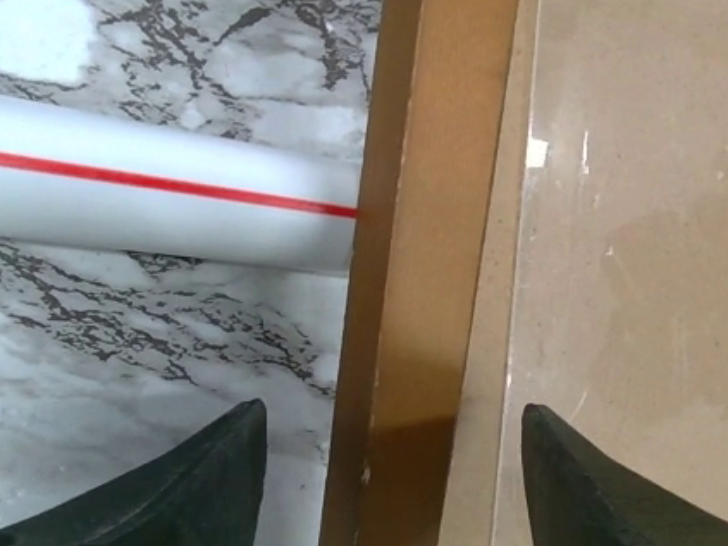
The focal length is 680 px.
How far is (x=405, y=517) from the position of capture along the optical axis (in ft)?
0.409

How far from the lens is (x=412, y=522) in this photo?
12.5cm

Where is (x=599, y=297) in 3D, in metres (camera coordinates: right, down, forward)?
(0.065, 0.007, 0.182)

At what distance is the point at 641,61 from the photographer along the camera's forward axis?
0.178 metres

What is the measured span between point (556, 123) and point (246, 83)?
77mm

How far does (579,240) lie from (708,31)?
0.225 feet

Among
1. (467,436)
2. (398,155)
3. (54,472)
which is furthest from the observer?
(467,436)

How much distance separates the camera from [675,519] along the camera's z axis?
7.9 centimetres

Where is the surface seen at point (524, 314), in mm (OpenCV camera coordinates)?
(42, 11, 176)

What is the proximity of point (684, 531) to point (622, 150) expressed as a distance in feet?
0.416

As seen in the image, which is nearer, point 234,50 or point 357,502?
point 357,502

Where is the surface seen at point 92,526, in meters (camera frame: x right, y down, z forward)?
(-0.033, 0.031, 0.082)

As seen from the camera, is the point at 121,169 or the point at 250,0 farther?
the point at 250,0

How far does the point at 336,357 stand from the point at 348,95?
6.5 cm

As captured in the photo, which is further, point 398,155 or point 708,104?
point 708,104

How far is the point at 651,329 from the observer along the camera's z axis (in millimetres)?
187

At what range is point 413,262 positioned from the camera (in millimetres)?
121

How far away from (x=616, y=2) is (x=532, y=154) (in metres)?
0.045

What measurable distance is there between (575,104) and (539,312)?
0.055m

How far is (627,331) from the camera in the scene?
0.607 ft

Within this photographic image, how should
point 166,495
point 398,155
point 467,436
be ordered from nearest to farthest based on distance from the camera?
1. point 166,495
2. point 398,155
3. point 467,436

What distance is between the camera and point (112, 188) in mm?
127

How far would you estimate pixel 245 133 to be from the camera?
0.532 ft
